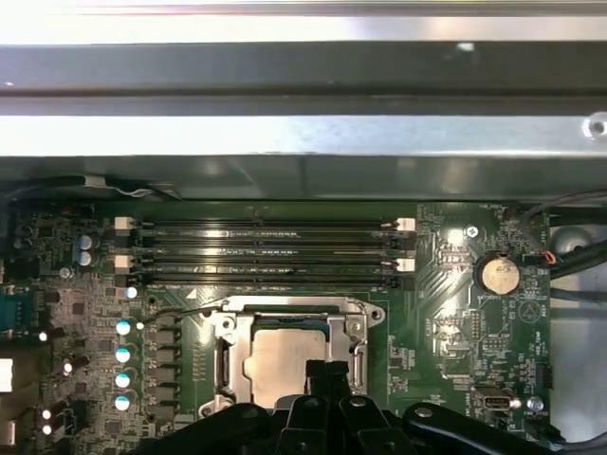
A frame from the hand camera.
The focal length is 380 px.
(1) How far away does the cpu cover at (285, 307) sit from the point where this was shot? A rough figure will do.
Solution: 21 cm
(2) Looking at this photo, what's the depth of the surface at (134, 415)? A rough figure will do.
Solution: 21 cm
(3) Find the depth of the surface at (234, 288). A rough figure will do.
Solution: 21 cm
